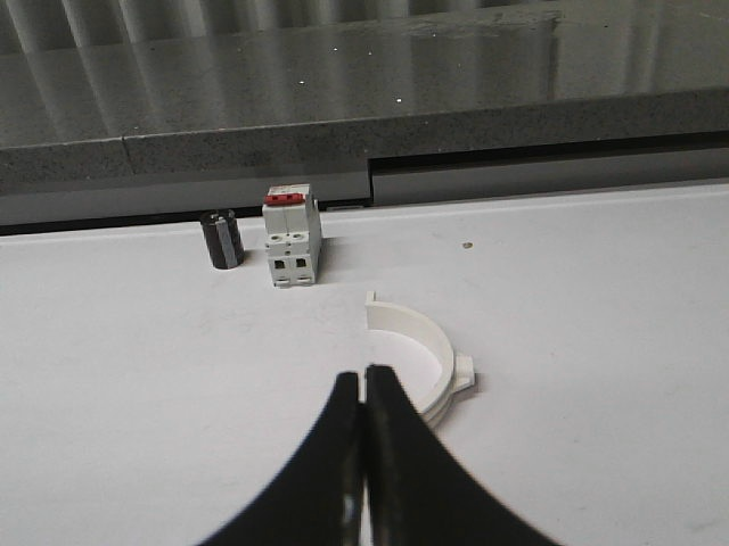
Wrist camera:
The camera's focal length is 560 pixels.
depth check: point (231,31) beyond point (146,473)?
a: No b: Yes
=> b
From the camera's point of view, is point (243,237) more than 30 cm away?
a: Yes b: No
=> a
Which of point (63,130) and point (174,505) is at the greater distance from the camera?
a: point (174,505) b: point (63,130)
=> b
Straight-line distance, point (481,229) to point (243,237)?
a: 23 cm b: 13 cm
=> a
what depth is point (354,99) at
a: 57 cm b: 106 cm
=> a
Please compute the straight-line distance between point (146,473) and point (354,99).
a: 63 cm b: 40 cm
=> b
